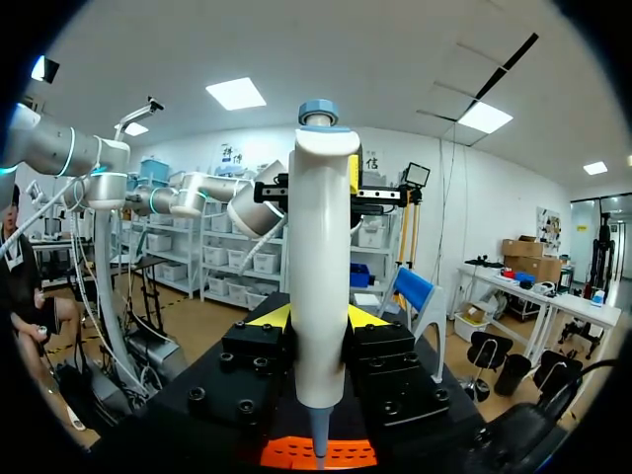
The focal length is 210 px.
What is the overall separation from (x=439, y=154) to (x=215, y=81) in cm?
313.1

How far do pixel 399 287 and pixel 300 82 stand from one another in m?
2.18

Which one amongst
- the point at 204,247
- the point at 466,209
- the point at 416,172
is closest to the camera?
the point at 416,172

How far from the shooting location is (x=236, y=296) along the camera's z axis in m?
2.32

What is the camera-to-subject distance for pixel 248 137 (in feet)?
9.41

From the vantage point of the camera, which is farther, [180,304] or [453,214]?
[453,214]

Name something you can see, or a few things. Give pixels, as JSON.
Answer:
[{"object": "orange basket", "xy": [336, 455]}, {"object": "blue button", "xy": [318, 111]}, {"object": "white pipette", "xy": [318, 268]}]

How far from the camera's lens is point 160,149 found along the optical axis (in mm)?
3071

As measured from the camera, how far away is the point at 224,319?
202.0 cm

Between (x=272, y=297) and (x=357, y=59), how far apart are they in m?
1.99

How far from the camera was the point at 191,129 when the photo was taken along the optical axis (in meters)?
2.78

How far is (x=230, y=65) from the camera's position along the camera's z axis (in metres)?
1.43

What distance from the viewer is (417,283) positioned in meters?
0.48

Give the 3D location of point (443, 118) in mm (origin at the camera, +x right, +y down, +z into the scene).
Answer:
(1568, -1434, 2021)

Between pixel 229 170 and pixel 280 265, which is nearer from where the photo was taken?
pixel 280 265

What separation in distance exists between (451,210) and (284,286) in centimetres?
249.6

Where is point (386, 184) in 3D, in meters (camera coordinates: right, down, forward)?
(0.891, -0.629, 2.663)

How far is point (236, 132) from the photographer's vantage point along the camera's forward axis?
2.89 meters
